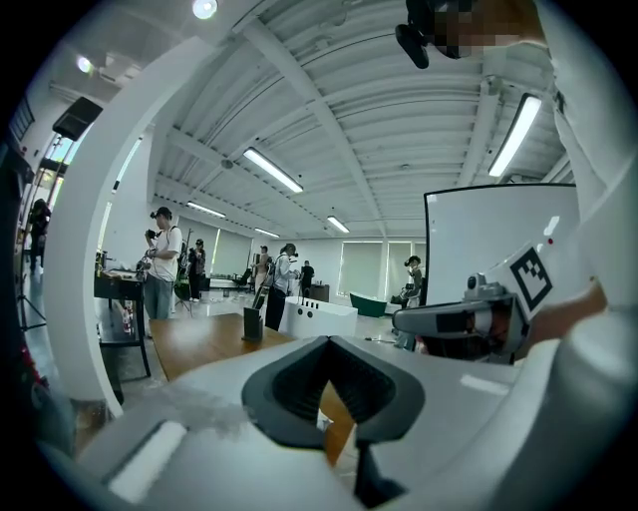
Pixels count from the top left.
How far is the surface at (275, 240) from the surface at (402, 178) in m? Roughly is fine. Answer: 4.2 meters
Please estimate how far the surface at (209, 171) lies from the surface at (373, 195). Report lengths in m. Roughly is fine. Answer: 3.5 meters
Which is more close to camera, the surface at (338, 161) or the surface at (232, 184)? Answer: The surface at (338, 161)
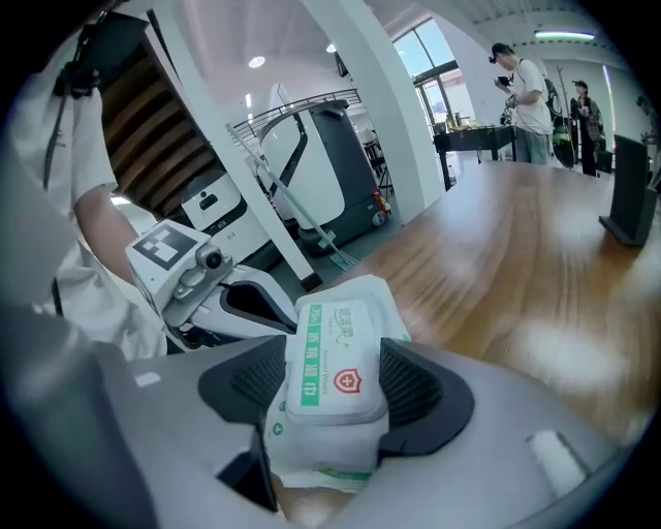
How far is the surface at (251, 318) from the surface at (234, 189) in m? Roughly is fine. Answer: 1.4 meters
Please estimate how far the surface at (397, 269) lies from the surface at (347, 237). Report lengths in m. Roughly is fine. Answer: 1.0 meters
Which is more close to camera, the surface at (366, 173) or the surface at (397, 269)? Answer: The surface at (397, 269)
